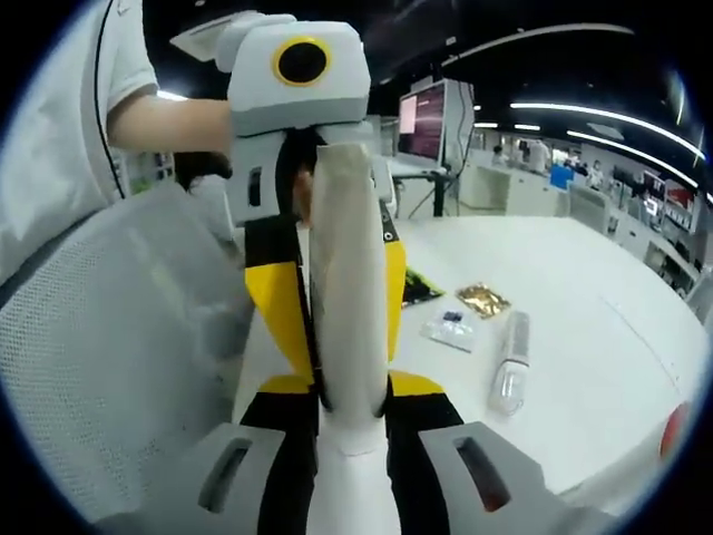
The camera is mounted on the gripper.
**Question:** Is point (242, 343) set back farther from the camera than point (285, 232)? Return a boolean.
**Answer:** True

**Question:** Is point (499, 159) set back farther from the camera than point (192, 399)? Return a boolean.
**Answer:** True

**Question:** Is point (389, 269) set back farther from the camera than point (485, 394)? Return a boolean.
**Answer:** False

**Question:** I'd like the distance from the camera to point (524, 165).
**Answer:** 301.8 cm

